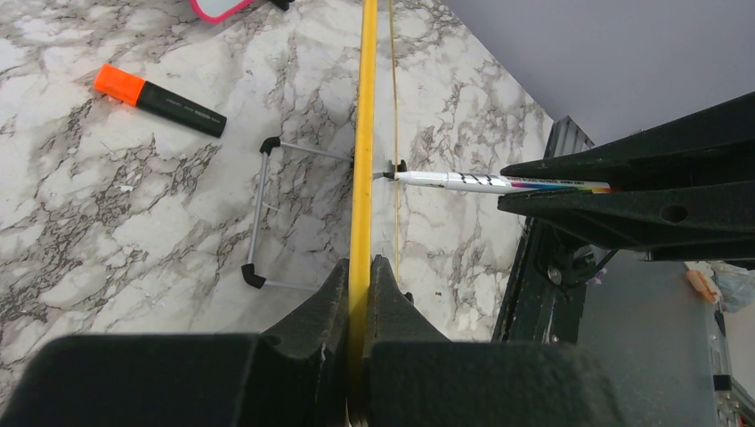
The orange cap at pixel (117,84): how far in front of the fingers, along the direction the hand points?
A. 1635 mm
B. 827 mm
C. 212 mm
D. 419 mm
C. 212 mm
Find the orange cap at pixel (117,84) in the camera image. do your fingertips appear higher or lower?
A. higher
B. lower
B. lower
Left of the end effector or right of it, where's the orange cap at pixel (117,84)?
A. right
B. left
B. left
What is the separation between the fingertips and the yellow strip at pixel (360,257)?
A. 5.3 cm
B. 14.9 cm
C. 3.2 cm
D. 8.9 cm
C. 3.2 cm
